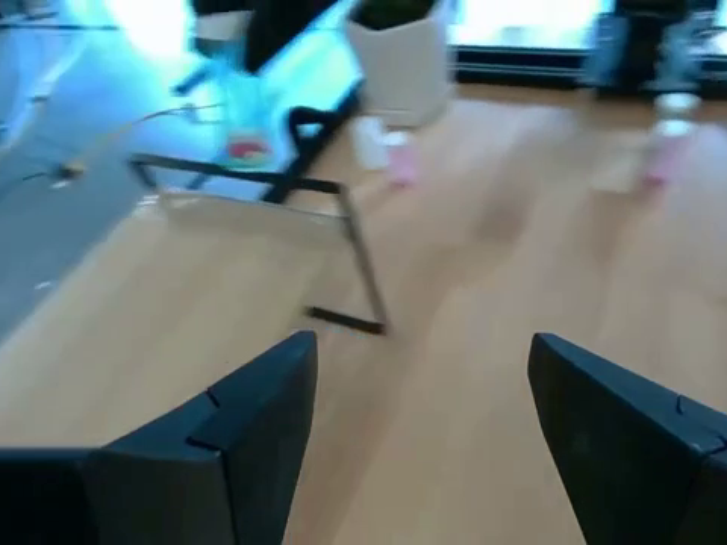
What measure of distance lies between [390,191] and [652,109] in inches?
13.54

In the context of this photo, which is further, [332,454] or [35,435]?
[332,454]

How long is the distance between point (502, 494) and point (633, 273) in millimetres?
244

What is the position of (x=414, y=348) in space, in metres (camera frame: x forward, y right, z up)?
(0.449, 0.047, -0.070)

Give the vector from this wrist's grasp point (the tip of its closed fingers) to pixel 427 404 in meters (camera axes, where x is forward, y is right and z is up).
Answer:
(0.301, 0.041, -0.091)

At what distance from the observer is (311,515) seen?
37.2 cm

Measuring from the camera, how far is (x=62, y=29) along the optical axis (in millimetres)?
3919

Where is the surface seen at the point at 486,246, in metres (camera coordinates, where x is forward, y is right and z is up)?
(0.510, 0.129, 0.028)

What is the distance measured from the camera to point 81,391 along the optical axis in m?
0.307

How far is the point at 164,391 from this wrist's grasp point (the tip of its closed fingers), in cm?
23.3

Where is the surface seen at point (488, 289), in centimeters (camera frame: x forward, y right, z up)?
(47.3, 12.2, -1.7)

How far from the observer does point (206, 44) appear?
19.8 centimetres

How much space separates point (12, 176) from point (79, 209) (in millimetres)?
695

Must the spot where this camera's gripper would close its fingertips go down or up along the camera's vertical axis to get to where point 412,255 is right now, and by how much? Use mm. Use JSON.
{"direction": "up", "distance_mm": 39}

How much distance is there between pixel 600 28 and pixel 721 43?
163 mm

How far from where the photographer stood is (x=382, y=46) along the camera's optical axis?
606 mm

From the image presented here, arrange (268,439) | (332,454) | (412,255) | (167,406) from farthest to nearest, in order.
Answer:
(412,255) → (332,454) → (167,406) → (268,439)

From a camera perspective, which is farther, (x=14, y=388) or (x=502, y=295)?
(x=502, y=295)

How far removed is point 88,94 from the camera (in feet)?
10.188

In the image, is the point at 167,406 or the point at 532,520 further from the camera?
the point at 532,520

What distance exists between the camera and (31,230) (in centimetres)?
227.5

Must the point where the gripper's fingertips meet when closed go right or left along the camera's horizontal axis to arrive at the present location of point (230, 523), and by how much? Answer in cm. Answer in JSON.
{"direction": "left", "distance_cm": 3.1}

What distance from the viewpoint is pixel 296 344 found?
0.325 feet

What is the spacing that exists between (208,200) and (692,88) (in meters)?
0.581

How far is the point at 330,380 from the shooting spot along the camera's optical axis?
44.5cm

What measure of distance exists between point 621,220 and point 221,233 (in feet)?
1.288

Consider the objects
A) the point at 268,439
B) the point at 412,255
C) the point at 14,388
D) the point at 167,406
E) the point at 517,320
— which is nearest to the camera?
the point at 268,439
